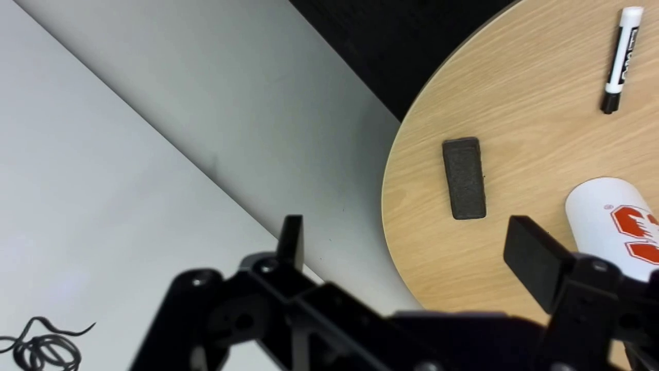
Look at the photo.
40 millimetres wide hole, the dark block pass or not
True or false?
false
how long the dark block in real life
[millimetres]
about 128 millimetres
